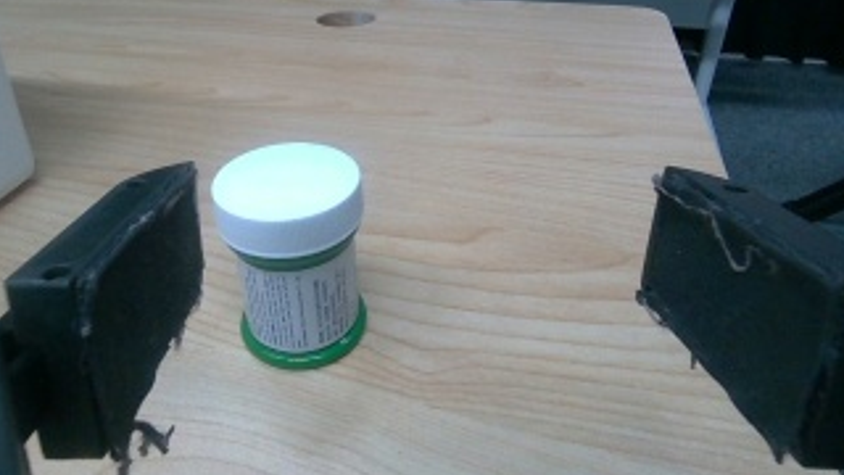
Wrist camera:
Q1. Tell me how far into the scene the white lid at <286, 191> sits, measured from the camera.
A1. 15.1 centimetres

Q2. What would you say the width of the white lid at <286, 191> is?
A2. 3.7 centimetres

